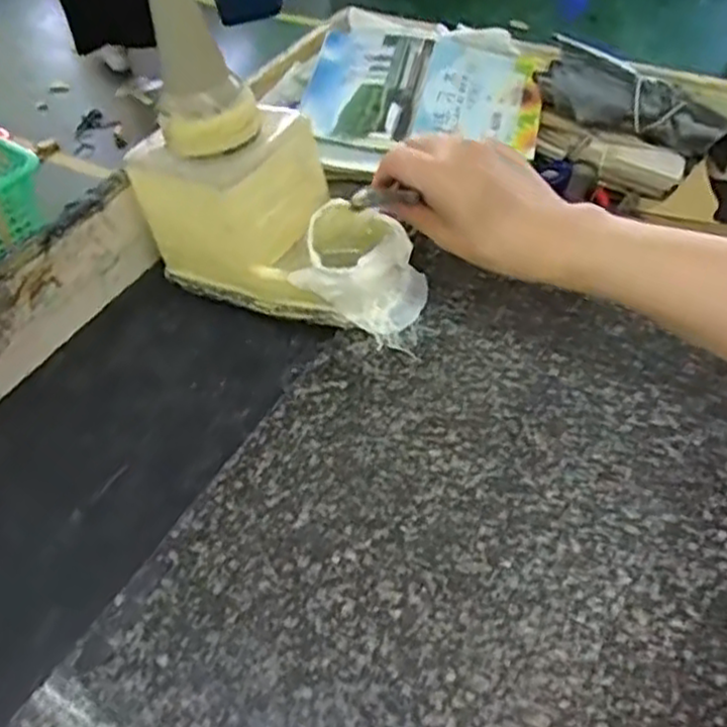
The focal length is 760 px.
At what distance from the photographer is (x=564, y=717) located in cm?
37.8

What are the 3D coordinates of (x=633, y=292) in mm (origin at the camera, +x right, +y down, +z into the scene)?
(150, -40, 421)

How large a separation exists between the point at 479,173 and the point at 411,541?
0.219 m

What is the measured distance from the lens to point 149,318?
0.615 meters

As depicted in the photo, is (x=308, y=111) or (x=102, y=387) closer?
(x=102, y=387)

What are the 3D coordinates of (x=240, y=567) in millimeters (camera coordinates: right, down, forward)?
(-72, 120, 446)

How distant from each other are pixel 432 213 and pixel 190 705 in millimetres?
307

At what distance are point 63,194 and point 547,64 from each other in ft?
5.346

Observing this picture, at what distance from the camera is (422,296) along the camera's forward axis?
57.9 cm

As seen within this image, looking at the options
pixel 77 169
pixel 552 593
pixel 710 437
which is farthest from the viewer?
pixel 77 169

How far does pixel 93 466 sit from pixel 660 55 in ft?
7.414

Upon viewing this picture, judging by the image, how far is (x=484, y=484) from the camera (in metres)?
0.472

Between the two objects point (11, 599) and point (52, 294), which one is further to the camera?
point (52, 294)

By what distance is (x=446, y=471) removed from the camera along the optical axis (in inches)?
18.87

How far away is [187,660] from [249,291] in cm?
28.0

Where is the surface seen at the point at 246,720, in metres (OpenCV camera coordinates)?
(-0.060, 0.183, 0.389)

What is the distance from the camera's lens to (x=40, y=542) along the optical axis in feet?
1.524

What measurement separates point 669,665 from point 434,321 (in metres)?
0.279

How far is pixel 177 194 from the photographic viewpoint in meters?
0.552

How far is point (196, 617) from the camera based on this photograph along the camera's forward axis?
16.76 inches

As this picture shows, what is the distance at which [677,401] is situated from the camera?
0.500 metres

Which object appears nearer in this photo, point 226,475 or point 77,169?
point 226,475

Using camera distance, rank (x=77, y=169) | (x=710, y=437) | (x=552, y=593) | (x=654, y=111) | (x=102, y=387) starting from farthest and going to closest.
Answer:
(x=77, y=169) → (x=654, y=111) → (x=102, y=387) → (x=710, y=437) → (x=552, y=593)
